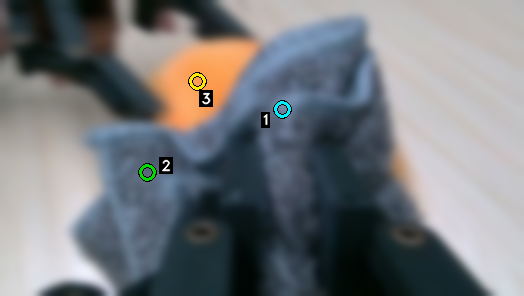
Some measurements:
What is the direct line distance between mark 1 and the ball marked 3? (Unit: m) 0.076 meters.
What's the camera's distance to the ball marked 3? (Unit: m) 0.157 meters.
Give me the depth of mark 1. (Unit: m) 0.091 meters.
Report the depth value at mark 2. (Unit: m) 0.096 meters.
